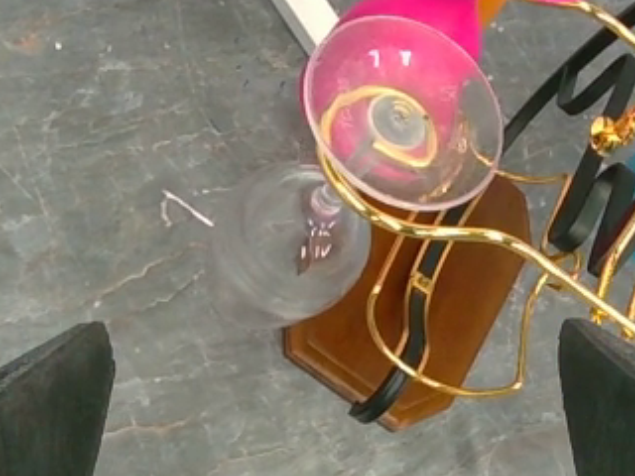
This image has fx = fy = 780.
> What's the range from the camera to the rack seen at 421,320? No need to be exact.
about 47cm
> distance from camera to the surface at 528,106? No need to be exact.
about 55cm
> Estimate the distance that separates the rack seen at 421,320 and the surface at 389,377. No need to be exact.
about 5cm
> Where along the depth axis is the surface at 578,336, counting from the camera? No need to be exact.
about 13cm
